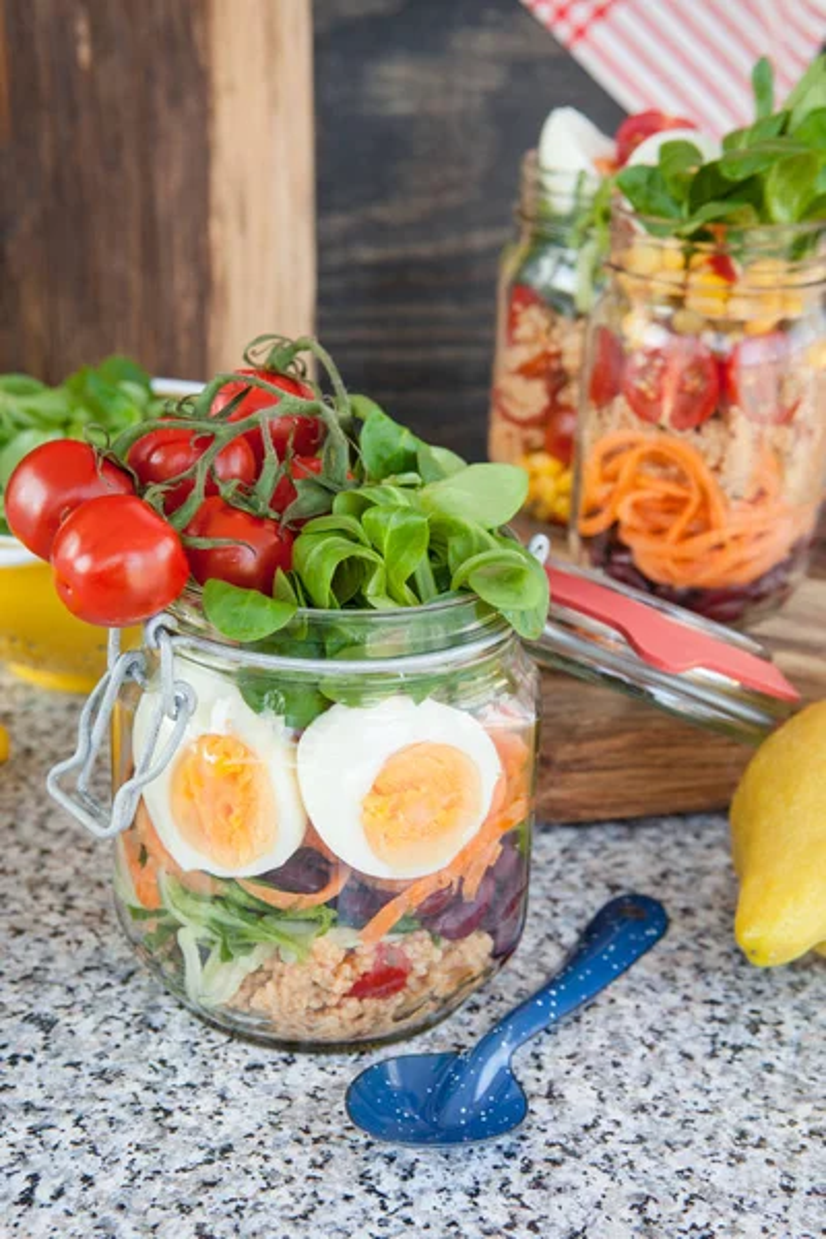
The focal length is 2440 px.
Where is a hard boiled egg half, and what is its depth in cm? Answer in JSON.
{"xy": [224, 783], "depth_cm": 56.4}
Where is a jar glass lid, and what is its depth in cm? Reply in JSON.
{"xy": [659, 653], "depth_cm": 64.6}
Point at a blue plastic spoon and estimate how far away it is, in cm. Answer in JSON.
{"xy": [484, 1068], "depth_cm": 59.1}
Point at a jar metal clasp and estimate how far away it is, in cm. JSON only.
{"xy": [98, 729], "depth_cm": 58.2}
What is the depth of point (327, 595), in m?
0.551
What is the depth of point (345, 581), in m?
0.561
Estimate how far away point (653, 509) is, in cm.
73.6
